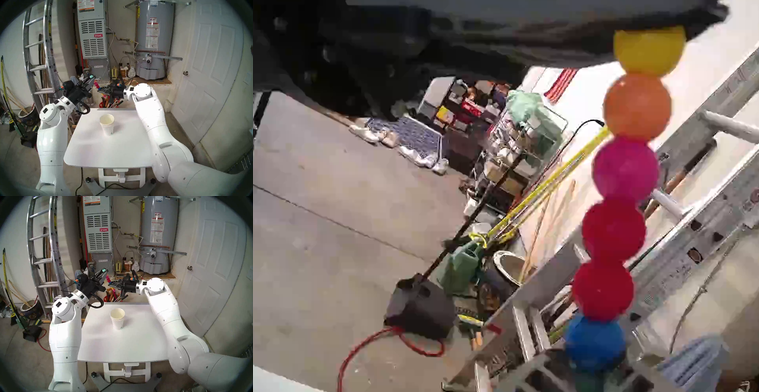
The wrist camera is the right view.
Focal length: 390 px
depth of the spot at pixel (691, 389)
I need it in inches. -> 30.0 inches
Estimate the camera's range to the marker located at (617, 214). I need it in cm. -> 10.5 centimetres
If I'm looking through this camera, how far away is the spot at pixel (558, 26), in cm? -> 9.0 centimetres
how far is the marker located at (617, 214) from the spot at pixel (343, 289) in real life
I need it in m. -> 1.895 metres
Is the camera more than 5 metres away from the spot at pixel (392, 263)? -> No
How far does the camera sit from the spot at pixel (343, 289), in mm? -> 1786 millimetres
